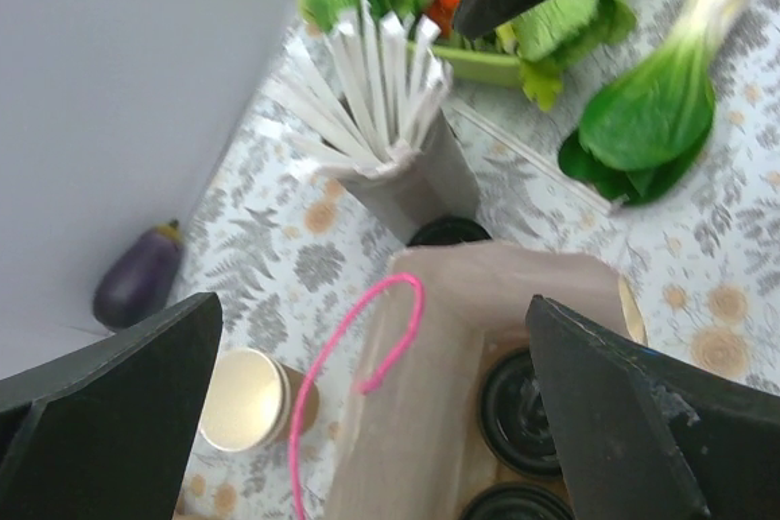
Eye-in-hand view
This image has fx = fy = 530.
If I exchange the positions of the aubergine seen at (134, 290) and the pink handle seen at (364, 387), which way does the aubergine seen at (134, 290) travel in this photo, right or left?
right

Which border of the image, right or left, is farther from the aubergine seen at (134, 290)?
right

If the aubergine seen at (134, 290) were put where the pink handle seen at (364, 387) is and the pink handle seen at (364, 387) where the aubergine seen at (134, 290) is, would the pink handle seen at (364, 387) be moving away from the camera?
yes

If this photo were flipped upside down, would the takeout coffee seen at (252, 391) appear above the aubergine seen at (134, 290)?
yes

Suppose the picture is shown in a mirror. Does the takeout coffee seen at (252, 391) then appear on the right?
yes

